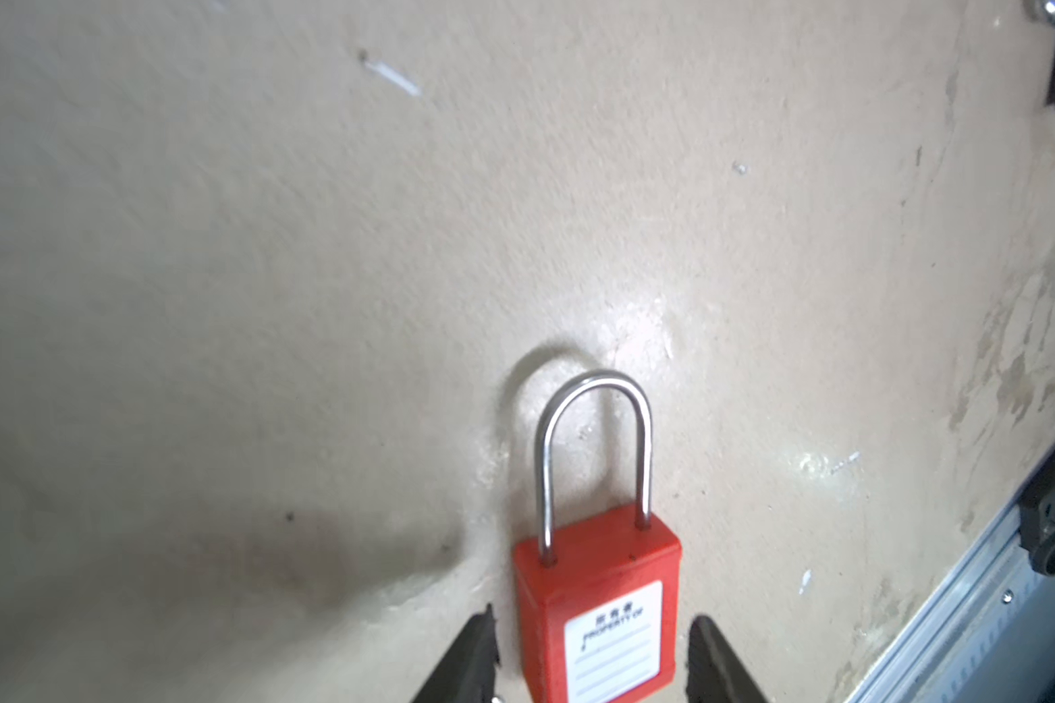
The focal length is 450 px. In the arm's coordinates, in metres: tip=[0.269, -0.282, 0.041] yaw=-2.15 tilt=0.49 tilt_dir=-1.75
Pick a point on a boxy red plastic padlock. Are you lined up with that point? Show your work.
Boxy red plastic padlock: pixel (598, 624)
Going straight down, the gripper lands at: (568, 611)
Offset right in the picture ≈ 0.007 m
Offset up in the picture ≈ -0.006 m
Picture right, in the arm's axes = (cos(yaw), sin(yaw)) = (cos(-2.15), sin(-2.15)) = (-0.547, -0.837)
Picture up, in the arm's axes = (-sin(yaw), cos(yaw)) = (0.837, -0.547)
Move = offset right × picture right + offset up × picture up = 0.007 × (-0.547, -0.837) + (-0.006) × (0.837, -0.547) = (-0.009, -0.003) m
Target = tip + move = (0.269, -0.282) + (-0.009, -0.003) = (0.260, -0.285) m
Distance to move = √((-0.009)² + (-0.003)²) = 0.009 m
Lined up (within 0.02 m)? 0.009 < 0.02, so yes
